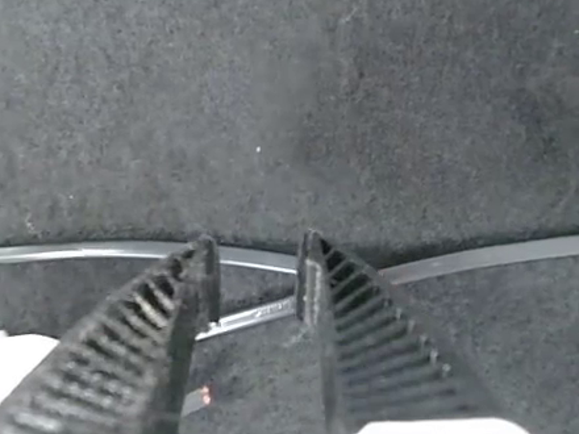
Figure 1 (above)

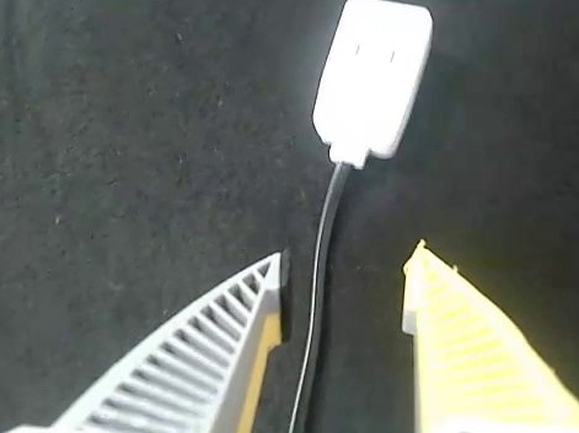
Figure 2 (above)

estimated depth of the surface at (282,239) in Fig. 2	7.6 inches.
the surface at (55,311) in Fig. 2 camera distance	7.8 inches.
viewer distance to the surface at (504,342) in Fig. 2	3.7 inches.
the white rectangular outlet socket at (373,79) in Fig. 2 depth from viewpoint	7.3 inches.
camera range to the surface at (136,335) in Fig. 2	7.5 inches.
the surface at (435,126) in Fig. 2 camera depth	7.7 inches.
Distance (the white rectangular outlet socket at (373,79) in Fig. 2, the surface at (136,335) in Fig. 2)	4.6 inches.
